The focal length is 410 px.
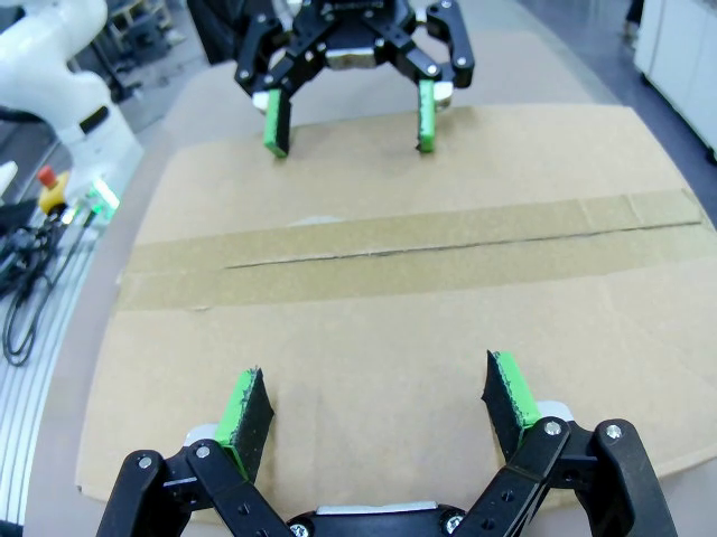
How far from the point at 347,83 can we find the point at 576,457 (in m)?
0.529

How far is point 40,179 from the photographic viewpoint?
63.2 cm

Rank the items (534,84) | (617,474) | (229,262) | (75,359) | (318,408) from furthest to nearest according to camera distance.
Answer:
(534,84) → (75,359) → (229,262) → (318,408) → (617,474)

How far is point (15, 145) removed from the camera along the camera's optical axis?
2.114m

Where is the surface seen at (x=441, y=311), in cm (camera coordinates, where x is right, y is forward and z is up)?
(3.6, 17.1, -1.4)

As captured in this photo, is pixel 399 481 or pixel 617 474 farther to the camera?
pixel 399 481

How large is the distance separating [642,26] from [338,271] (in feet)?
9.802

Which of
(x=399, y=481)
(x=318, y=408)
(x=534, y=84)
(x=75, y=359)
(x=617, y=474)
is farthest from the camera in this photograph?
(x=534, y=84)

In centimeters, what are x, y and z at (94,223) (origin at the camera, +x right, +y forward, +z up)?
(-44.5, 58.8, 9.4)

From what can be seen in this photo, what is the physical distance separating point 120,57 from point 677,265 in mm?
4239

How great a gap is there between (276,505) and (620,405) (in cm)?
13.5

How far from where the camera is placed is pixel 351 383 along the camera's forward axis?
15.9 cm

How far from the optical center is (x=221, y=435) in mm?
103

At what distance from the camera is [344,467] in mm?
138

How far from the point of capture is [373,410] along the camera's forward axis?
0.151 metres

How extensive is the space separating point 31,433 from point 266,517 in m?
0.577

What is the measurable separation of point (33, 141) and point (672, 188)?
3544 millimetres

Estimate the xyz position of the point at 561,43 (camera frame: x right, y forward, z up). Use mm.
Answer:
(1482, 2361, 1716)

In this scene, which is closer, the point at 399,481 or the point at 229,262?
the point at 399,481

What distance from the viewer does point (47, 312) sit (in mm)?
527

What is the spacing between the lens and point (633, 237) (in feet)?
0.582

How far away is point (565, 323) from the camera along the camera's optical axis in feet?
0.520

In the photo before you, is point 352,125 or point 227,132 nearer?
point 352,125
